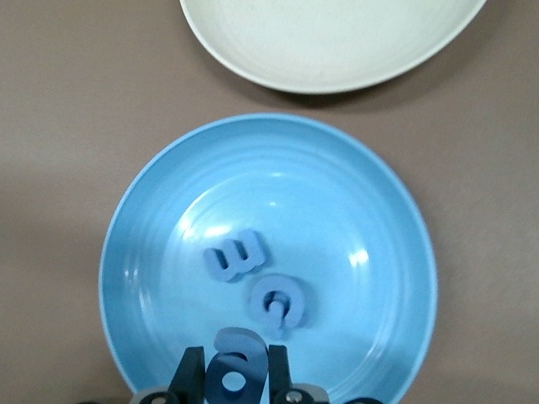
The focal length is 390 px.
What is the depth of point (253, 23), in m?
0.262
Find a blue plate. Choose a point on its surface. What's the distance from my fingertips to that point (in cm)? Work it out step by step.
Where the fingertips would meet: pixel (236, 366), depth ≈ 16.4 cm
Blue plate: pixel (337, 224), depth ≈ 23.8 cm
Forward = object depth - fingertip depth = 23.8 - 16.4 = 7.4 cm
Right of the fingertips ≈ 5.7 cm
Down from the fingertips ≈ -6.0 cm
Straight-line distance = √(forward² + right² + down²) = √(7.4² + 5.7² + (-6.0)²) = 11.1 cm
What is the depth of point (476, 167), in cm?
22.8
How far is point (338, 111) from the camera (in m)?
0.249
